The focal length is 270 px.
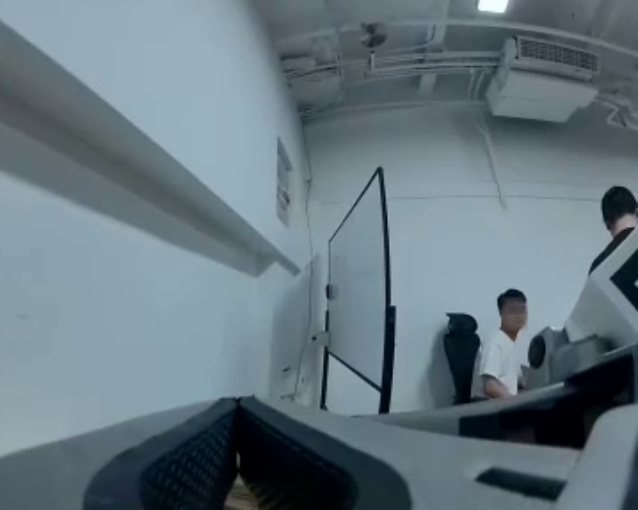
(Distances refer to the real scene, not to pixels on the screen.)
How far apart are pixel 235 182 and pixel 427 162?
83.77 inches

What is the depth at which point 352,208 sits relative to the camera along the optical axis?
1.681 metres

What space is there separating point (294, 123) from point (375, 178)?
53.01 inches

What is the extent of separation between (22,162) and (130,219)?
33.8 cm

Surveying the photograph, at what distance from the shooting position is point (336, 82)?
2.270 meters

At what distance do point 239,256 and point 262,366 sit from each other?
2.363 ft

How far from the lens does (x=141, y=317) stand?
25.78 inches

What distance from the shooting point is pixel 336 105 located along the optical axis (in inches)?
101.97

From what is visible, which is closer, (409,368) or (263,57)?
(263,57)

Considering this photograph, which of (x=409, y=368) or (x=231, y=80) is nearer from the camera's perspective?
(x=231, y=80)

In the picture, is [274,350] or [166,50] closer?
[166,50]

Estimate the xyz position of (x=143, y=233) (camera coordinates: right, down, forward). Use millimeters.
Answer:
(-512, -70, 676)

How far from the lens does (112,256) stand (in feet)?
1.823

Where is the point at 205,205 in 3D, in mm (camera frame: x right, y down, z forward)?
(-410, -191, 921)

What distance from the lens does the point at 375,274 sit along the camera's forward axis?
47.50 inches

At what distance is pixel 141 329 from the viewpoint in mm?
652

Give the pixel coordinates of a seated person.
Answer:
(505, 350)

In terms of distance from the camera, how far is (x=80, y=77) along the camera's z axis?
30.1cm
